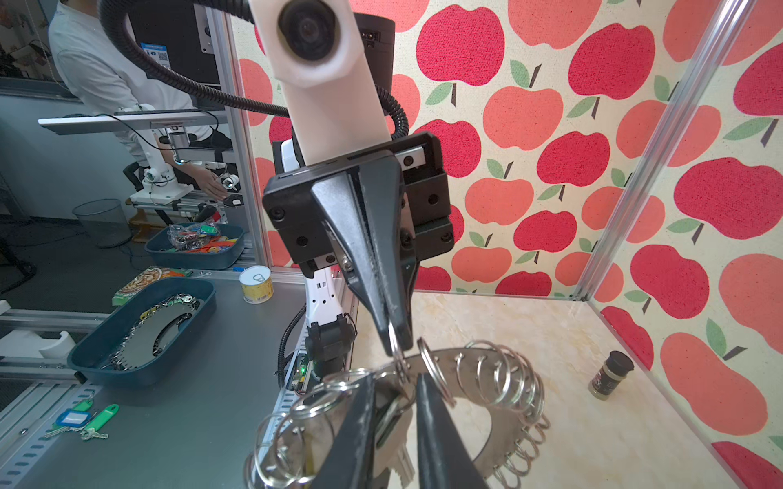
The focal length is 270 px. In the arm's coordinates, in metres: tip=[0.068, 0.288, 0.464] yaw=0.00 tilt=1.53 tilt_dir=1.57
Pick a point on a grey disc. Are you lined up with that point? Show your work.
Grey disc: pixel (499, 423)
Spot straight below the gripper: below the picture
Gap right in the picture ≈ 0.052 m
Gap up in the picture ≈ 0.011 m
Picture right, in the arm's axes = (cos(yaw), sin(yaw)) = (cos(0.00), sin(0.00)) = (1.000, 0.000)
Picture up, in the arm's axes = (-sin(yaw), cos(yaw)) = (0.000, 1.000)
Move = gap right × picture right + gap up × picture up = 0.052 × (1.000, 0.000) + 0.011 × (0.000, 1.000) = (0.052, 0.011) m
New position = tip + move = (0.068, 0.288) + (0.052, 0.011) = (0.120, 0.299) m
Distance to move = √(0.052² + 0.011²) = 0.053 m
Lined up (within 0.02 m)? 0.053 ≥ 0.02, so no
